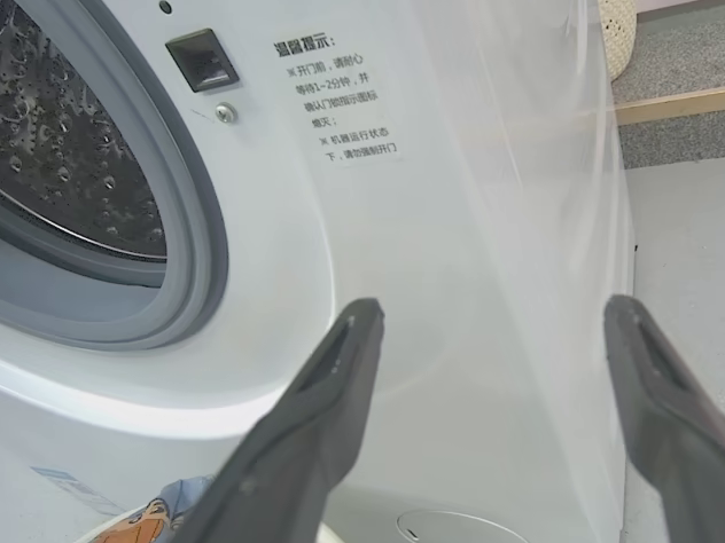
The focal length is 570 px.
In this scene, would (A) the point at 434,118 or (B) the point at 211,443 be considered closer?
(A) the point at 434,118

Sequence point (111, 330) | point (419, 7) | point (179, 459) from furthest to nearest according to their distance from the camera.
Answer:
point (179, 459)
point (111, 330)
point (419, 7)

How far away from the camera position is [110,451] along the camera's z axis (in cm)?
55.8

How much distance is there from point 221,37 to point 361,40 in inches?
2.66

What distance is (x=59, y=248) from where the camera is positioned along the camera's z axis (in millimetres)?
502

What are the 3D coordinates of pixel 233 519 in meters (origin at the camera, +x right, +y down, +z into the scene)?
(-0.014, 0.028, 0.070)

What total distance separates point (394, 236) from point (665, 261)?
58.2 centimetres

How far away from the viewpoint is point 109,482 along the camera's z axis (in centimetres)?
63.5

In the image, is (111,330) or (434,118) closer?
(434,118)

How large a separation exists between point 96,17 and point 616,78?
0.834 meters

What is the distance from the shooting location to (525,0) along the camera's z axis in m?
0.272

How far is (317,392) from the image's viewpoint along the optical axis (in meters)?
0.087

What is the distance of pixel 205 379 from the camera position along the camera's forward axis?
0.448 m

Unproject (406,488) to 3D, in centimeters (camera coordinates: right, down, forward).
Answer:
(3.2, 15.4, 41.6)

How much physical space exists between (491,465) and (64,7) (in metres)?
0.316

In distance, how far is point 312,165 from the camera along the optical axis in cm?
22.7

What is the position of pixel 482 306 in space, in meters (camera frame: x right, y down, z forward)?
(0.053, 0.016, 0.251)

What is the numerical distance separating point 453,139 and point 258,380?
268 millimetres

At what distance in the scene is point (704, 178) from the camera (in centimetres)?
75.8

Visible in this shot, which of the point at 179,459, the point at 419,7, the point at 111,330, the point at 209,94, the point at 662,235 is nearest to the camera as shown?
the point at 419,7

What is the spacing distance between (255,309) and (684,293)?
52.8 centimetres

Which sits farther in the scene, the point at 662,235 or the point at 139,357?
the point at 662,235

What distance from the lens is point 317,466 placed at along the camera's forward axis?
8.1cm
